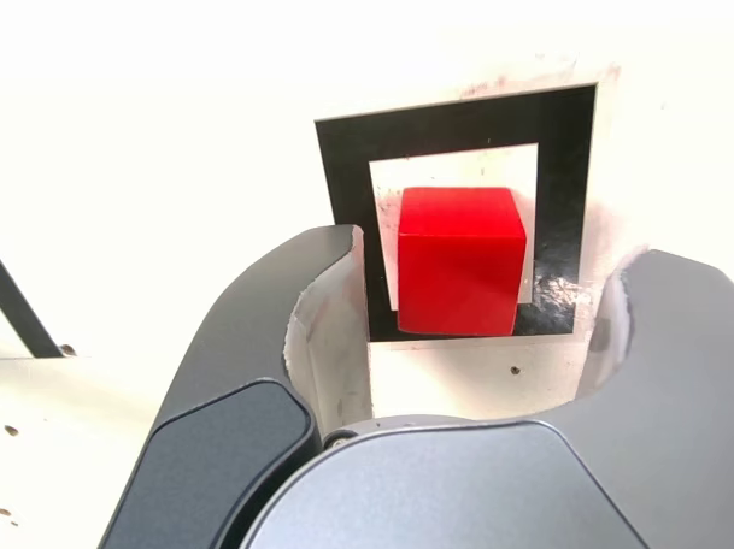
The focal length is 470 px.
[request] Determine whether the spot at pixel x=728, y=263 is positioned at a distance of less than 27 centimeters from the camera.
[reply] yes
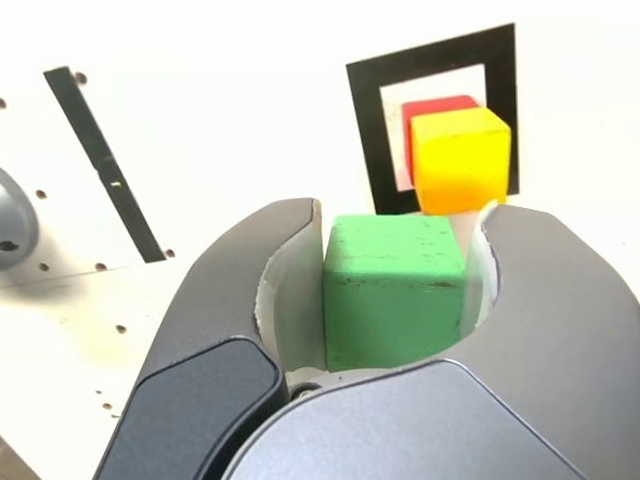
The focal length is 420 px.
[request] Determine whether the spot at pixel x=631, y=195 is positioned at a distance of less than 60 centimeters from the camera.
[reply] yes
